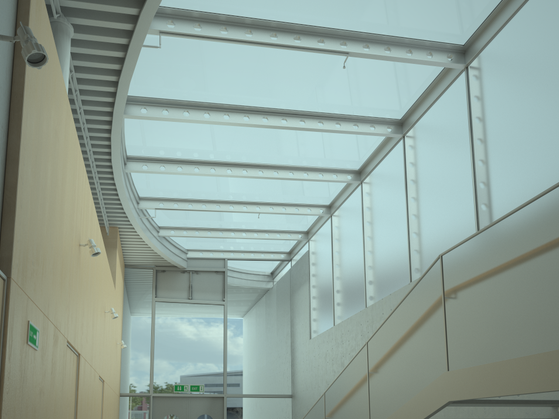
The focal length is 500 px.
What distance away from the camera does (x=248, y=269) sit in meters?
14.6

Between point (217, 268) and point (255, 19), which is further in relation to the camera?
point (217, 268)

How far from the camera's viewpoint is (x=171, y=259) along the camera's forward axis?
521 inches

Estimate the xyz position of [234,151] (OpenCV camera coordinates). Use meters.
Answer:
(-0.81, -0.97, 9.48)

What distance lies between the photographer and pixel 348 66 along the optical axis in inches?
300

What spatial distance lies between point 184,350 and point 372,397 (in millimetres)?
8950

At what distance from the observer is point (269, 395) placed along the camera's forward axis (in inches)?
518

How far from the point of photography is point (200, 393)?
1274 cm

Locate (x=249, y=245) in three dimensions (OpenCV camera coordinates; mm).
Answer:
(-830, 984, 14278)

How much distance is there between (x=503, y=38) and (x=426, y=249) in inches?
107

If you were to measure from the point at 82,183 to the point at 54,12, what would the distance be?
5.01ft

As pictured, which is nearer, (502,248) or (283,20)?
(502,248)

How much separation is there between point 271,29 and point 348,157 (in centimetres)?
363

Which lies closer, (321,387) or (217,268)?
(321,387)

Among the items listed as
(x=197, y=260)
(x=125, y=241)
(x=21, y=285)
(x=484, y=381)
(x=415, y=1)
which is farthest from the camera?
(x=197, y=260)

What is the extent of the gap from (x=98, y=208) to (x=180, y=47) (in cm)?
433

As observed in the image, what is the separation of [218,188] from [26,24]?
24.2 ft

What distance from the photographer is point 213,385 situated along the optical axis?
12.9m

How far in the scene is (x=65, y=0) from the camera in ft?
18.2

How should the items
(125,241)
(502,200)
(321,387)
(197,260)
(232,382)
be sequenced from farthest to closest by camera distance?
(197,260)
(232,382)
(125,241)
(321,387)
(502,200)

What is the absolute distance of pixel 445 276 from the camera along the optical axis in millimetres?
4219

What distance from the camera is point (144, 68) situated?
7.32m

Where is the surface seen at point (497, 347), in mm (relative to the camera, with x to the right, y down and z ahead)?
(1546, 946, 3409)
